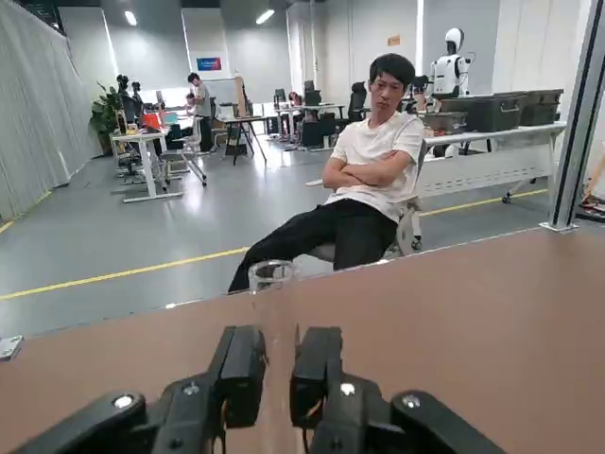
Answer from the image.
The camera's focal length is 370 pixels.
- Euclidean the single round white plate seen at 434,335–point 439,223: Single round white plate not visible
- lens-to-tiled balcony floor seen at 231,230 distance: No tiled balcony floor visible
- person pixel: 369,181
